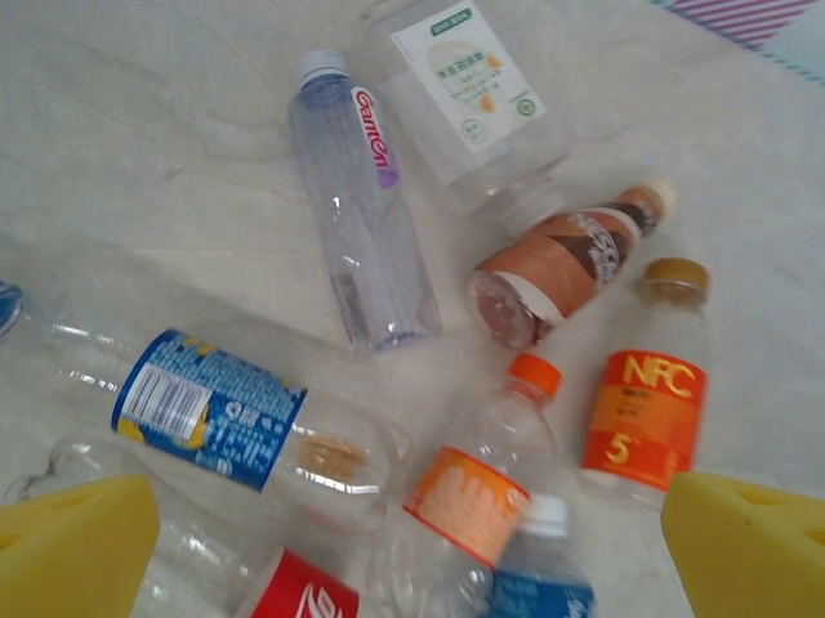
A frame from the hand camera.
If a loop walks image rows from top to bottom, which of the red-label bottle at (297, 595) or the blue-label bottle at (212, 408) does it hit last?
The red-label bottle.
Could the gripper sweep through the whole left half of the photo and hit the blue-label bottle at (212, 408)?
Yes.
On which side of the red-label bottle at (297, 595), right or left as the camera sees it, should a brace go so it doesn't tip when the gripper pulls it sideways?
Right.
Would a robot that believes the blue-label bottle at (212, 408) is further right than the square white-label bottle at (471, 90) in this view be mistaken?
Yes.
